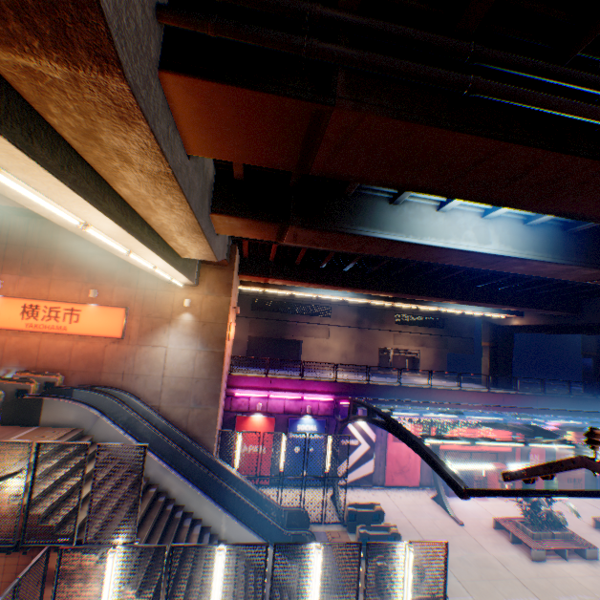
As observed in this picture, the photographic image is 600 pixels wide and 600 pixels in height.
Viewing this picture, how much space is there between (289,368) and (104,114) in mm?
35716

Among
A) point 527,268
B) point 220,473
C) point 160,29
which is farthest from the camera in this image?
point 220,473

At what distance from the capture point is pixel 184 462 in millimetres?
13607

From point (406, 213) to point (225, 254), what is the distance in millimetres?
8447

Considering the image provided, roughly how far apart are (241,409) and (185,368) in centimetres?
606

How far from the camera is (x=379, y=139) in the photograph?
5.24 m

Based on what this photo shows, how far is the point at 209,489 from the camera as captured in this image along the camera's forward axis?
1367cm

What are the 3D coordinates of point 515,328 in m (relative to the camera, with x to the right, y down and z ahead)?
(22.80, 3.00, 32.26)

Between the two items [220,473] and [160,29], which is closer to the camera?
[160,29]

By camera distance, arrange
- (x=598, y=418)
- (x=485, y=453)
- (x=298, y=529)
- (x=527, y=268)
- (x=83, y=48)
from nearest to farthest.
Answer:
(x=83, y=48), (x=527, y=268), (x=298, y=529), (x=598, y=418), (x=485, y=453)

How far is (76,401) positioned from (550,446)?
61.5 ft

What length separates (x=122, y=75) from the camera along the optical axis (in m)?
3.32

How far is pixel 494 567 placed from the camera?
14.7 metres

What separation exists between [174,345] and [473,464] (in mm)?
22158

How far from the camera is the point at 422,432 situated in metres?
22.4

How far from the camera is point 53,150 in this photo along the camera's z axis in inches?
173

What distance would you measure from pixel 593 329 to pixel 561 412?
10.0m

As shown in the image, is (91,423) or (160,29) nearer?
(160,29)

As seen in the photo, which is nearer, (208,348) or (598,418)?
(208,348)

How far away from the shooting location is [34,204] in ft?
19.0

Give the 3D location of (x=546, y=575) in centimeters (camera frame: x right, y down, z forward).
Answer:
(1170, 1312, 1445)

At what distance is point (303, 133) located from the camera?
5.28 meters

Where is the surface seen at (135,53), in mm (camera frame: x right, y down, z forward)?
(-1865, -2783, 3477)
